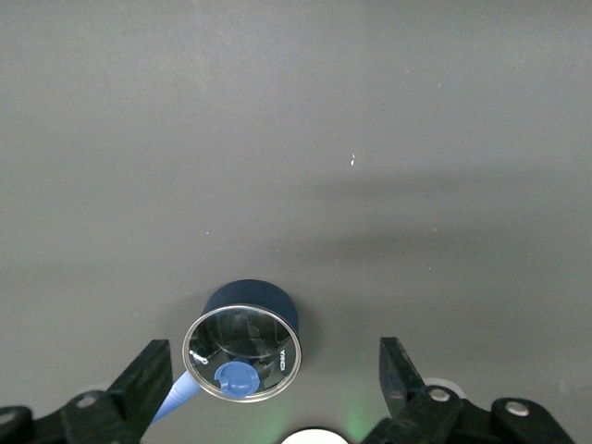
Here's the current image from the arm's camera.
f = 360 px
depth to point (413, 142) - 0.50 m.
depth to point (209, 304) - 0.55 m.
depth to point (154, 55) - 0.46 m.
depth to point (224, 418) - 0.67 m.
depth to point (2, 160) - 0.51 m.
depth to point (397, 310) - 0.59 m.
